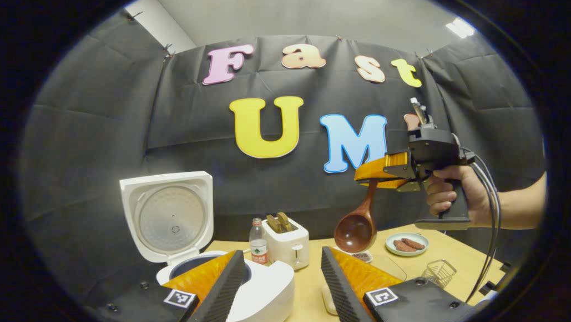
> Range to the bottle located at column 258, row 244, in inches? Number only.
22.5
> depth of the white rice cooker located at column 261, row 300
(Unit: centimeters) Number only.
21.2
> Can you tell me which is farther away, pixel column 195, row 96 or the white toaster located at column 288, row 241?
pixel column 195, row 96
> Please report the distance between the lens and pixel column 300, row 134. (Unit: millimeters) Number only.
844
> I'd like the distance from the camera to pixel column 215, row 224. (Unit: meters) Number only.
0.823
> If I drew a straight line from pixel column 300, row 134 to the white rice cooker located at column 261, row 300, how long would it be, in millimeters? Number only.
763
